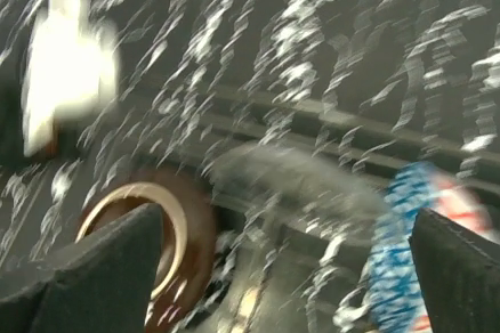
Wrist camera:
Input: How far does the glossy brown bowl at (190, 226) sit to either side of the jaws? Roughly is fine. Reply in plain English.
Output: 3 inches left or so.
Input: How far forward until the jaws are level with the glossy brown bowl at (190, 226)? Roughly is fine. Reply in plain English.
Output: 5 inches.
